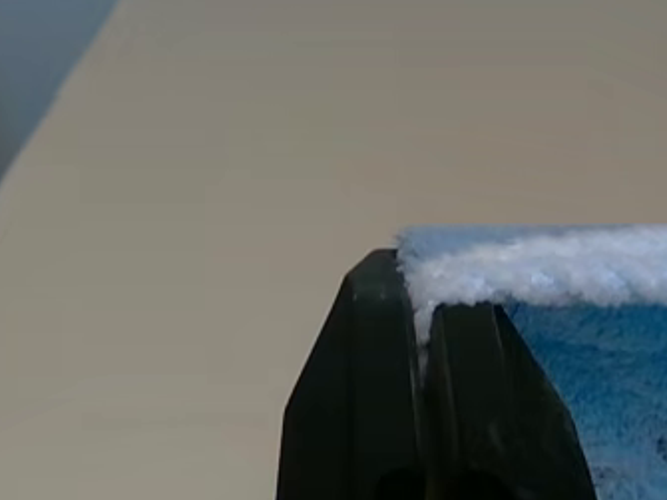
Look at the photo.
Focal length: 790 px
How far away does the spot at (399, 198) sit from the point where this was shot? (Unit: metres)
0.532
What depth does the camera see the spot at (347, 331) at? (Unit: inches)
3.9
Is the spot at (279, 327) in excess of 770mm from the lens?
Nope
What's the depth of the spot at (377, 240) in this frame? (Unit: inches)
19.6
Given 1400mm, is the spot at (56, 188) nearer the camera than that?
Yep
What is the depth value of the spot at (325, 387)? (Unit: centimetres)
9.1
